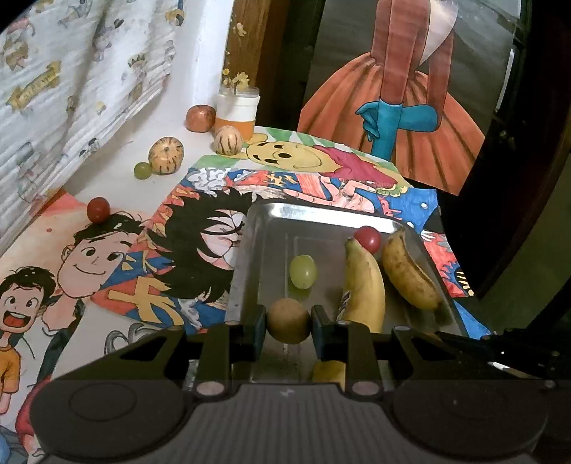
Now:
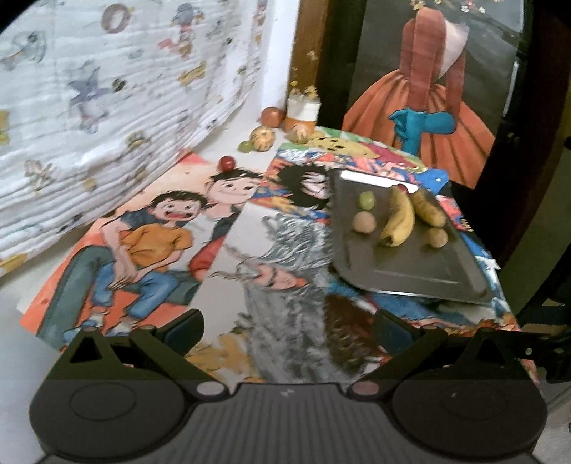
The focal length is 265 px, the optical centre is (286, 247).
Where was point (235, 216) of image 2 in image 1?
[73, 328]
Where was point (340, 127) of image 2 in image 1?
[294, 125]
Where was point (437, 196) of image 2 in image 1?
[422, 234]
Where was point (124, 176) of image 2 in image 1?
out of view
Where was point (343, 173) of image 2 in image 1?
[275, 209]
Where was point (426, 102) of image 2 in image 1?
[403, 93]
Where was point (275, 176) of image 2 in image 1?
[163, 224]
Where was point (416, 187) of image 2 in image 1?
[392, 228]
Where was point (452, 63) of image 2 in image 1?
[437, 47]
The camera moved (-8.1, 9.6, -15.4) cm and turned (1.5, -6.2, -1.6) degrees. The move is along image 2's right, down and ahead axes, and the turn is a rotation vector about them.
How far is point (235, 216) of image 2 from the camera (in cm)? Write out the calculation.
Match in image 1: (73, 328)
Lens distortion: too large to triangulate
Estimated depth ~ 31.2 cm
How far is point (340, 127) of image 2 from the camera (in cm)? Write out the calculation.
Match in image 1: (294, 125)
Lens distortion: too large to triangulate
Estimated depth ~ 89.8 cm
